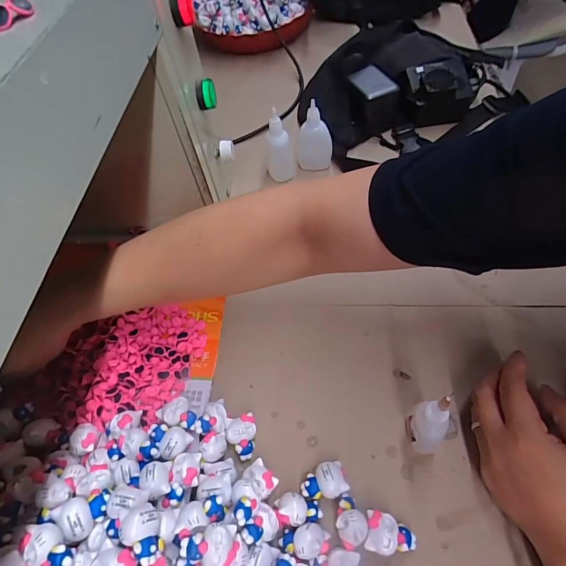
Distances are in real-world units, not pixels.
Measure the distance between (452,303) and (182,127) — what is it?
12.32 inches

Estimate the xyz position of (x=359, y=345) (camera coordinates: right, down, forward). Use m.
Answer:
(0.074, 0.061, 0.375)

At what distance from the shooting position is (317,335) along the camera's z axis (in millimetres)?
386

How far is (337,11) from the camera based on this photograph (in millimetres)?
760

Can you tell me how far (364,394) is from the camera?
0.348 metres

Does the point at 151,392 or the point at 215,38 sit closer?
the point at 151,392

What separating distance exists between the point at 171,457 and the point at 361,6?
0.862 meters

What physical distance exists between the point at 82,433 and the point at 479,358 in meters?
0.351

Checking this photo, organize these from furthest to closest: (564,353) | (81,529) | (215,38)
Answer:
(215,38) → (564,353) → (81,529)

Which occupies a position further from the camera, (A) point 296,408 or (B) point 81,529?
(A) point 296,408

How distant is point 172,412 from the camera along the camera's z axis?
0.321 m

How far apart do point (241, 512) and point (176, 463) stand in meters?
0.068

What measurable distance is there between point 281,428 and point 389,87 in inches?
18.45

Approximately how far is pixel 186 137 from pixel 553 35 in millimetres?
1358

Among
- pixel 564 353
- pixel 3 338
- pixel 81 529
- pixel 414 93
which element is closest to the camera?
pixel 3 338

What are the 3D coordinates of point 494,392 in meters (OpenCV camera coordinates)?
(0.161, 0.084, 0.294)

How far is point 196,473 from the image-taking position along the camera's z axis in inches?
11.55

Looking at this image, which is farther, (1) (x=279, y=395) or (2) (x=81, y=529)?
(1) (x=279, y=395)

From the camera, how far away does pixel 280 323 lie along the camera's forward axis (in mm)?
397

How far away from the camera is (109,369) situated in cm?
36.2

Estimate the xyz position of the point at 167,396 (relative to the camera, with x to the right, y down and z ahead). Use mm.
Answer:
(-103, 101, 343)

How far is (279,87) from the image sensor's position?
0.736m

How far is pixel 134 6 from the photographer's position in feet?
0.881
